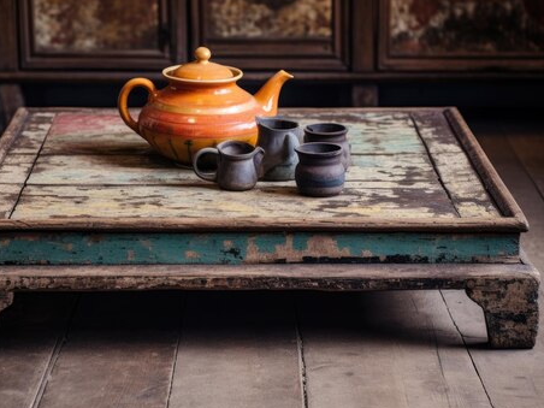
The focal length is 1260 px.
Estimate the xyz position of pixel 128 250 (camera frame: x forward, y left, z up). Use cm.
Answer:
(226, 26, -8)

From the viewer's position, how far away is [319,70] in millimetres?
3870

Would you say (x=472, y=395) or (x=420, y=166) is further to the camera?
(x=420, y=166)

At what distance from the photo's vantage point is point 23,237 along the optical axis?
2246 millimetres

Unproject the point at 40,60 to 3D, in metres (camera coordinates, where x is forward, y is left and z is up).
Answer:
(3.85, 0.71, 0.44)

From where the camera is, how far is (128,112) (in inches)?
106

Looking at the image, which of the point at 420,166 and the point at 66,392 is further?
the point at 420,166

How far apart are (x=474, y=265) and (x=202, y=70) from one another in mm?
690

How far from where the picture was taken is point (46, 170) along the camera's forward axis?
2547 mm

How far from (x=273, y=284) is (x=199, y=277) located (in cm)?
13

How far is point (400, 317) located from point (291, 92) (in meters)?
1.86

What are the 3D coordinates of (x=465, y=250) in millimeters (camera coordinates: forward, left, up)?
(2278, -346, -84)

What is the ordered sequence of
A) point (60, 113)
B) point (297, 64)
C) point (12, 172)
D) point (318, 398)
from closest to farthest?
point (318, 398)
point (12, 172)
point (60, 113)
point (297, 64)

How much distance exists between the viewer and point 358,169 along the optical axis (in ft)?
8.38

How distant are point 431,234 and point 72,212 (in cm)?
65

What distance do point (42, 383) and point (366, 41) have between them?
197cm

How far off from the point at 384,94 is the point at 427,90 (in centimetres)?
14

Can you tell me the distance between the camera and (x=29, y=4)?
3.80 metres

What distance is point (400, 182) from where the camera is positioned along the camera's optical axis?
8.11 feet

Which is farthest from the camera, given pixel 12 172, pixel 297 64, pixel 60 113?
pixel 297 64

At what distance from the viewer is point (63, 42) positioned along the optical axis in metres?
3.84

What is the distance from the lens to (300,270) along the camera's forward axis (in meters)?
2.26
